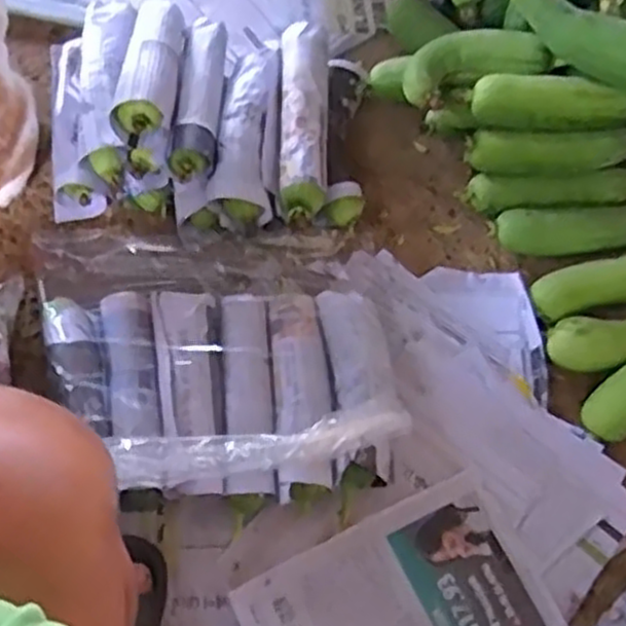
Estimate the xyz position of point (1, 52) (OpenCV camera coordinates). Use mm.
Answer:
(-304, -252, 780)

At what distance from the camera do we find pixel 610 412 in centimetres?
79.7

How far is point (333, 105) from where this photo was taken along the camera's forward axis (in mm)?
899

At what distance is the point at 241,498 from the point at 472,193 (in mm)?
424

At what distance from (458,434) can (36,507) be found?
56.2cm

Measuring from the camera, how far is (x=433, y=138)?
3.121 feet

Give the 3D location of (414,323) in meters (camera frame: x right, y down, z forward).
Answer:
(0.106, 0.012, 0.849)

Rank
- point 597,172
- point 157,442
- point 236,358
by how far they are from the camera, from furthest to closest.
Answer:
point 597,172 > point 236,358 > point 157,442

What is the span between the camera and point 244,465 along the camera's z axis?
0.69 metres

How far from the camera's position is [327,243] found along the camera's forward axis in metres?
0.87

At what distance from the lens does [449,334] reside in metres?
0.85

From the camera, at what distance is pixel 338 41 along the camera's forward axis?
1.00 m

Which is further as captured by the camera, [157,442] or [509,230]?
[509,230]

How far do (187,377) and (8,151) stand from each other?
0.31 metres

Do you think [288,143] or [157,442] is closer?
[157,442]

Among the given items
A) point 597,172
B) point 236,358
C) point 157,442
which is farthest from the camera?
point 597,172

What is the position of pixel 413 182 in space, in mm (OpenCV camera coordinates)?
(113, -147, 930)

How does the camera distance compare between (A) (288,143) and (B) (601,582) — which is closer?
(B) (601,582)

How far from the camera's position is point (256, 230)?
0.84m

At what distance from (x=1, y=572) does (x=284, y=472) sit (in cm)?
44.1

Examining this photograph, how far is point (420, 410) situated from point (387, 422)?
7.9 centimetres

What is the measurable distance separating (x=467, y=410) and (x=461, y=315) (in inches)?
4.44

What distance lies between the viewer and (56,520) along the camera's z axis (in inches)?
11.67
